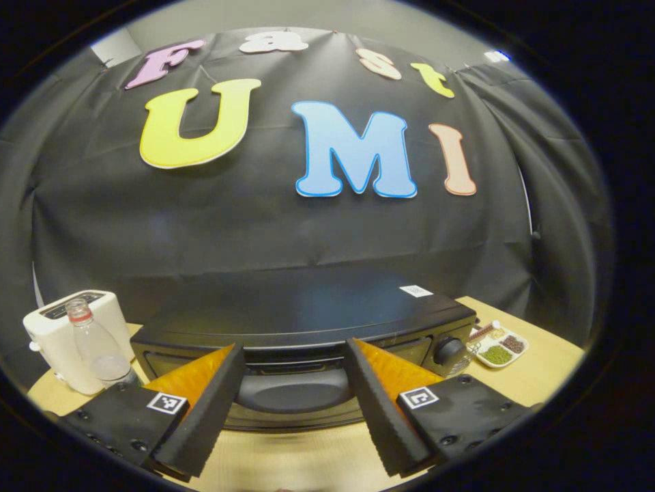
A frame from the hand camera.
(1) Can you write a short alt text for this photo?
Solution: A two-jawed gripper faces a black appliance on a wooden table, with colourful letters on a dark curtain behind.
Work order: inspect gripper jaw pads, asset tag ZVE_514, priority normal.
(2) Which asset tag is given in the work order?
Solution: ZVE_514
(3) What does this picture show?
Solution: It is a fisheye view past two gripper jaws towards a black oven-like appliance on a table, with a white appliance and a clear bottle on the left, a divided dish of food on the right, and cut-out letters on the dark backdrop.
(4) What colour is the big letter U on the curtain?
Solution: The letter U is yellow.
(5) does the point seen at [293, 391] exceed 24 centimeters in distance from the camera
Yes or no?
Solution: No.
